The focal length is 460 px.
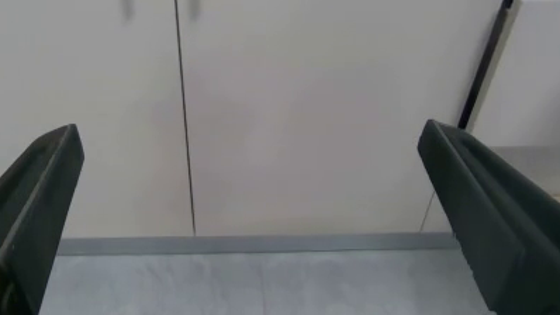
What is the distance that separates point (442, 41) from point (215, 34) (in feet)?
0.915

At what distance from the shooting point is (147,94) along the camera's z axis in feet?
1.928

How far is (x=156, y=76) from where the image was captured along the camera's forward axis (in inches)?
22.54

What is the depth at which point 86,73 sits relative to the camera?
556 millimetres

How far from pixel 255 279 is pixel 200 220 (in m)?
0.178

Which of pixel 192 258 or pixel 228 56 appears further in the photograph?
pixel 192 258

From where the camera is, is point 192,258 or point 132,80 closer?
point 132,80

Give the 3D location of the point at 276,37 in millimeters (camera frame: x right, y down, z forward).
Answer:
(-7, -145, 559)

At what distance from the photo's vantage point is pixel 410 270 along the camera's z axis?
892 millimetres

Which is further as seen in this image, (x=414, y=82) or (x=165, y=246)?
(x=165, y=246)

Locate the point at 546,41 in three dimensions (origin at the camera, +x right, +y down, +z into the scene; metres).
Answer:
(0.327, -0.144, 0.614)

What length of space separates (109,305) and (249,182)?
0.355m

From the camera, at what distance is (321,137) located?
26.32 inches

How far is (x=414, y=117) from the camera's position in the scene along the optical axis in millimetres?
665

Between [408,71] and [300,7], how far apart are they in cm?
17.1

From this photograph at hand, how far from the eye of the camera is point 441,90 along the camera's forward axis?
64.0 cm

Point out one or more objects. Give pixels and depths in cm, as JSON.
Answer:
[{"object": "grey floor", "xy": [237, 307], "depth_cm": 81.3}, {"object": "cabinet doors", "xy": [179, 54], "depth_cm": 55.8}]

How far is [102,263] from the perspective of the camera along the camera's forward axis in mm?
845
